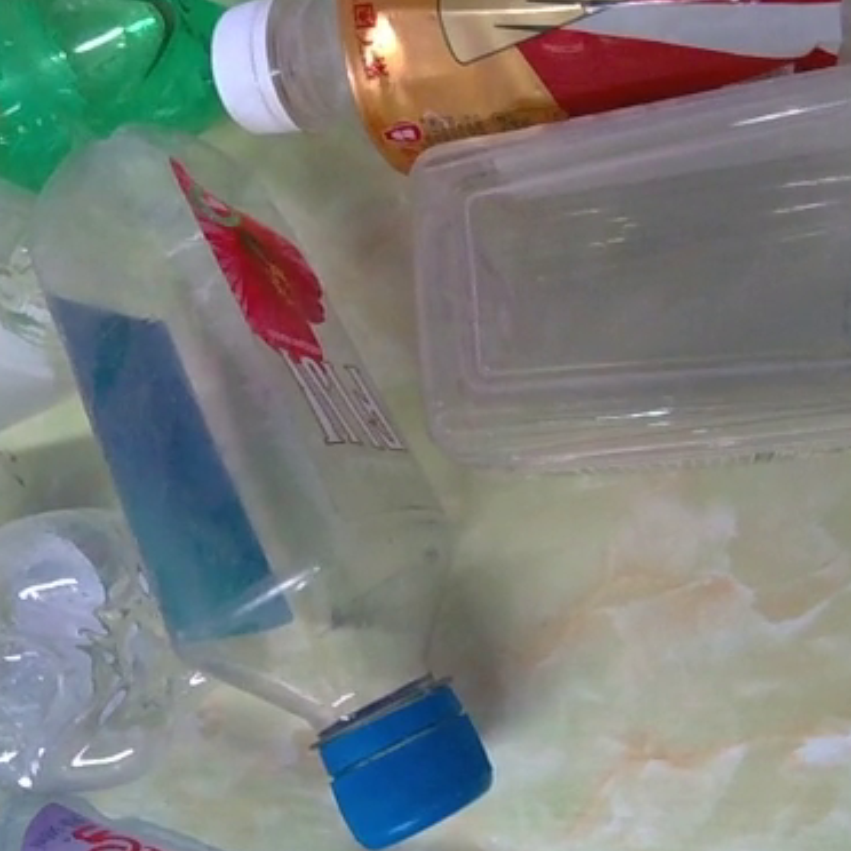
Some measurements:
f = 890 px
**From the camera, which is not to the right of the other, the flower-printed bottle at 245,415 or the red-labelled bottle at 589,3?
A: the red-labelled bottle B: the flower-printed bottle**
B

**Discarding the one that sits lower in the picture, which of the red-labelled bottle at 589,3 or the flower-printed bottle at 245,415 is kept?
A: the red-labelled bottle B: the flower-printed bottle**
A

**A crop window is centered on the flower-printed bottle at 245,415. To re-center it on the red-labelled bottle at 589,3, which way should it slide, right or left?
A: right B: left**
A

